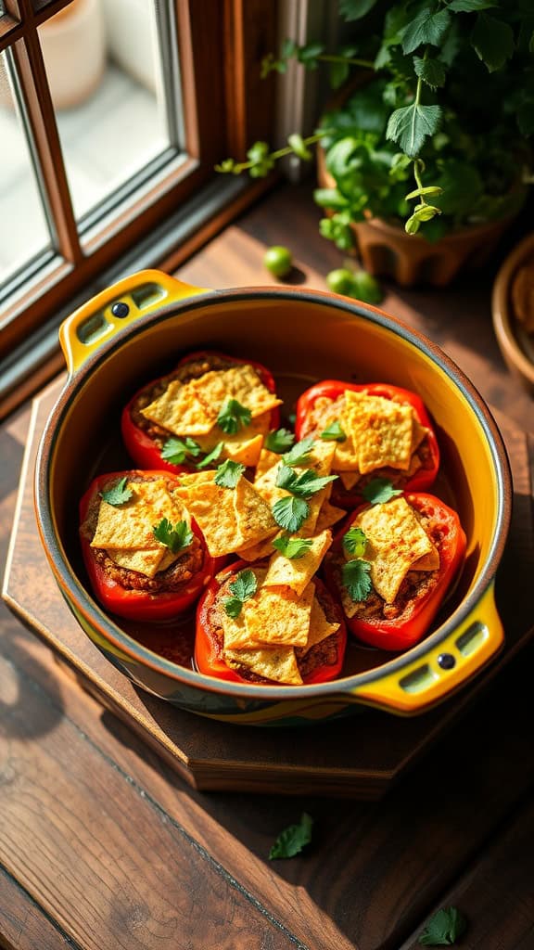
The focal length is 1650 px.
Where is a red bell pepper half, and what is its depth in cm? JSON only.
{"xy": [414, 599], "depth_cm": 99.2}
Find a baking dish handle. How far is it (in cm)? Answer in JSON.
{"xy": [440, 664], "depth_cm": 91.0}
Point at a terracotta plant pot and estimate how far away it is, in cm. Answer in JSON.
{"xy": [414, 248], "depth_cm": 115.0}
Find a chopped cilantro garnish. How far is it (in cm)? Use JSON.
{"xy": [302, 481], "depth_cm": 100.9}
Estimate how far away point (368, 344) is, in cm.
105.8
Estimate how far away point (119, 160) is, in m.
1.185
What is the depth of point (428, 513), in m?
1.027
